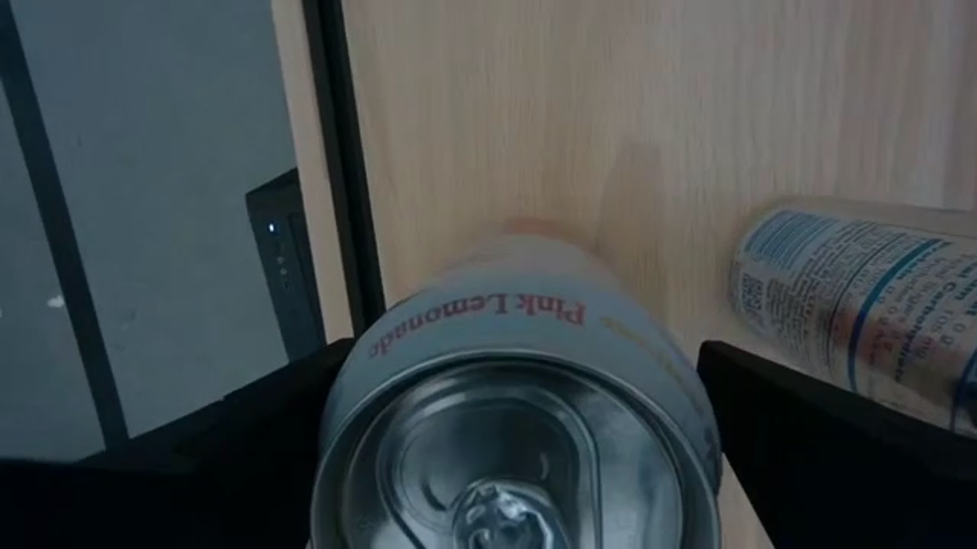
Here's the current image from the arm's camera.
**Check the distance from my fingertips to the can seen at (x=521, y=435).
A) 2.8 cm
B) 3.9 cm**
B) 3.9 cm

